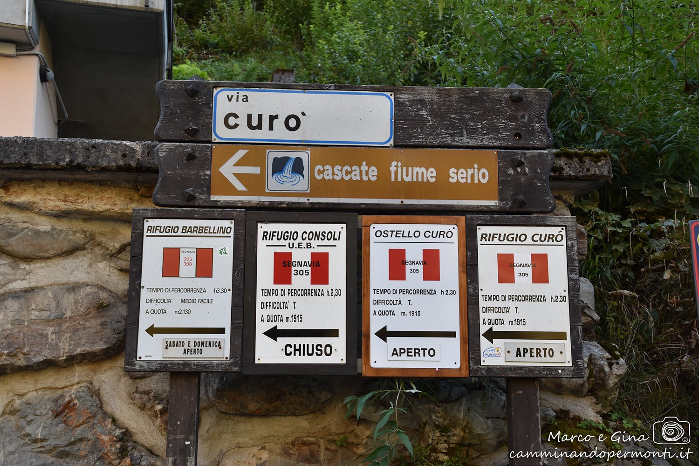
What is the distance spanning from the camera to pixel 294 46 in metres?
10.3

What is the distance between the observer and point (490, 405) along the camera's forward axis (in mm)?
3064

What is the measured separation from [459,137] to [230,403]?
187 cm

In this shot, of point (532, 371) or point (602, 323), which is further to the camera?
point (602, 323)

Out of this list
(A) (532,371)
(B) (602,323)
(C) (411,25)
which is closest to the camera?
(A) (532,371)

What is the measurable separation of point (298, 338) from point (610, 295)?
2.22 meters

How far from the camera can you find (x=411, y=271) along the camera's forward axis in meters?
2.83

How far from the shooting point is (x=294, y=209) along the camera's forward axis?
290 centimetres

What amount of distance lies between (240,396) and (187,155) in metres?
1.29

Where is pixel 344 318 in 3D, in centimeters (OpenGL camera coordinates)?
(-3, -42, -277)

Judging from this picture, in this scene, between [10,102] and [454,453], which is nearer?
[454,453]

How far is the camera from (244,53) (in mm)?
10430

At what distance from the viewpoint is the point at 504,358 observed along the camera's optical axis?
2764mm

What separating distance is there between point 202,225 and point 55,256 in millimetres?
962

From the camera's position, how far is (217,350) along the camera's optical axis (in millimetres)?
2703

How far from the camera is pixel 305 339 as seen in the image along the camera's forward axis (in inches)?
108

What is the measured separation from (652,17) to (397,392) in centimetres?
357

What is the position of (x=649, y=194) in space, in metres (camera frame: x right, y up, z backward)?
(2.15, 0.28, -4.04)

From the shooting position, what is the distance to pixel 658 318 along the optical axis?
11.9 feet

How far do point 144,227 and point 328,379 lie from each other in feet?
4.11

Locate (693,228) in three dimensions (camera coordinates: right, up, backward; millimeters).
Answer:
(1718, 24, -2809)

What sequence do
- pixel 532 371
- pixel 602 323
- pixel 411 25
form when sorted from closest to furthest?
1. pixel 532 371
2. pixel 602 323
3. pixel 411 25

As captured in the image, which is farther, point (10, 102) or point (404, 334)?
point (10, 102)
